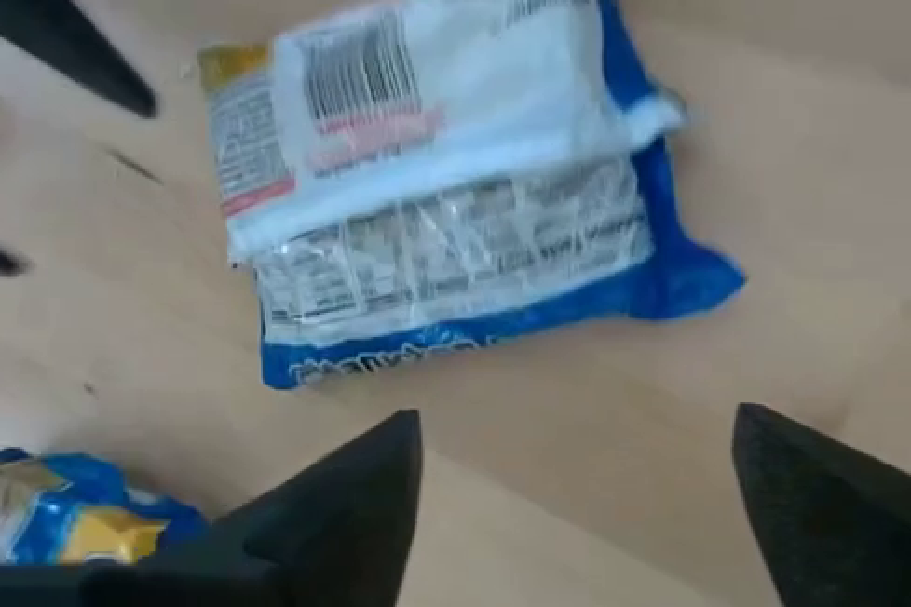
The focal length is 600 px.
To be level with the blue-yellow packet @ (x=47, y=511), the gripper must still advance 7.0 centimeters.
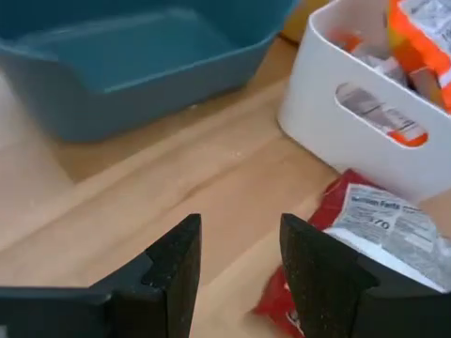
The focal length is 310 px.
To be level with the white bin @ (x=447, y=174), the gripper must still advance 6.9 centimeters.
